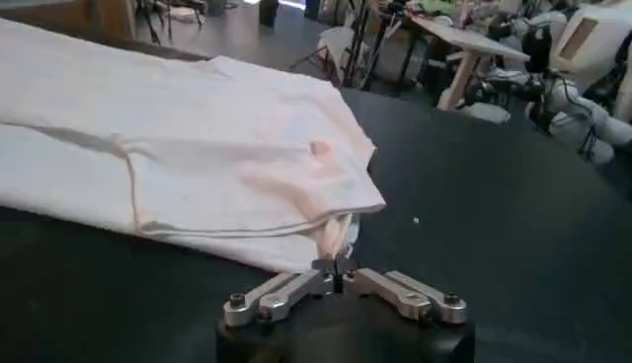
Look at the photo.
Operator: Give an estimate of the distance between the spot at pixel column 283, row 197 and the spot at pixel column 509, row 43.
A: 56 inches B: 101 inches
Robot: B
Operator: How far does the spot at pixel column 283, row 197 lie from the point of view of this shot?
A: 26 inches B: 16 inches C: 10 inches
Robot: C
Operator: Distance of the spot at pixel column 261, row 186 from the lens?
A: 10 inches B: 7 inches C: 16 inches D: 26 inches
Robot: A
Operator: How much is the distance from the spot at pixel column 144, row 305 to the spot at pixel column 127, row 152?
A: 59 inches B: 6 inches C: 27 inches D: 13 inches
Robot: B
Operator: The spot at pixel column 100, row 318 from the spot at pixel column 261, row 186, distance?
A: 1 inch B: 2 inches C: 3 inches D: 5 inches
Robot: D
Operator: Say the depth of the spot at pixel column 523, row 150.
A: 12 inches B: 19 inches
Robot: B
